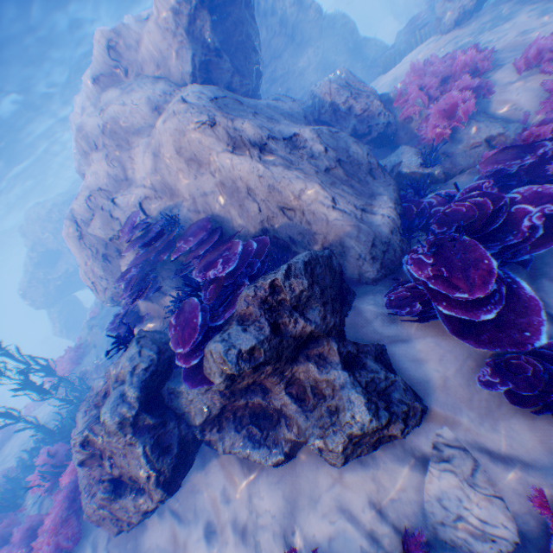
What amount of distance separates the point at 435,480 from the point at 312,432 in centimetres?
137

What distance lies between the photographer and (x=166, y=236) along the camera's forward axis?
239 inches

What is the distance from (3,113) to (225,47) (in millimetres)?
15007

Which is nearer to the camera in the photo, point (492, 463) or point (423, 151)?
point (492, 463)

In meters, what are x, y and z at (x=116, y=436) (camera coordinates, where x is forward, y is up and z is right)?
(4.09, -2.37, -2.37)

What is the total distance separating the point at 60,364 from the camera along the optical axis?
12336 millimetres

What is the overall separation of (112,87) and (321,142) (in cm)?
783

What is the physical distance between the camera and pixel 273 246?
5.50 m

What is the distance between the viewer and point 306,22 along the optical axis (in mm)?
13688

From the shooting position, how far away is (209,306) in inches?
178

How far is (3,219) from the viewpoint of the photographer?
97.3 ft

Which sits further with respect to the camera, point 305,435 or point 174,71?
point 174,71

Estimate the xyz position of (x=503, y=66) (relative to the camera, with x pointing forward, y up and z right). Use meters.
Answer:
(6.80, 5.17, 5.58)

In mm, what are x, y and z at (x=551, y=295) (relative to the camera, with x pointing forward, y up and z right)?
(3621, -255, 3604)

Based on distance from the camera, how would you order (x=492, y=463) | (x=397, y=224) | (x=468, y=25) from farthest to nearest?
(x=468, y=25)
(x=397, y=224)
(x=492, y=463)

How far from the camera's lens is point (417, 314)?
153 inches

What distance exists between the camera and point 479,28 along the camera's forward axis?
8.96m

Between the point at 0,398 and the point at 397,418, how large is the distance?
48.4 metres

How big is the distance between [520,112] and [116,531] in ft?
38.0

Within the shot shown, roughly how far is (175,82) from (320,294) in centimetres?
752

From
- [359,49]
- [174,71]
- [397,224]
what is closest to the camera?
[397,224]

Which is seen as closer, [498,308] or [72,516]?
[498,308]

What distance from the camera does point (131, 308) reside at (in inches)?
279
